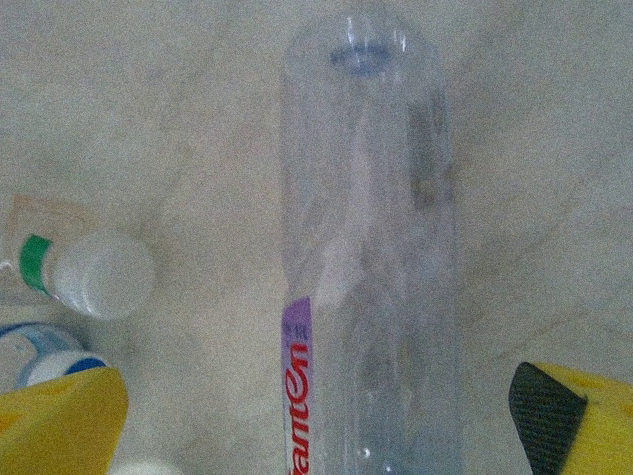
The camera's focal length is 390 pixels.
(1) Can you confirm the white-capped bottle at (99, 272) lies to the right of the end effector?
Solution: nope
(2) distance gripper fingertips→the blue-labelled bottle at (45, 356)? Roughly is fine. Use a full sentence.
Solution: The distance from the fingertips to the blue-labelled bottle at (45, 356) is 161 millimeters.
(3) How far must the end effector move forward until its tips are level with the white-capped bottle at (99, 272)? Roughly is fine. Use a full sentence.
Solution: Along the tool axis, the white-capped bottle at (99, 272) sits beyond the tool tip by 75 millimeters.
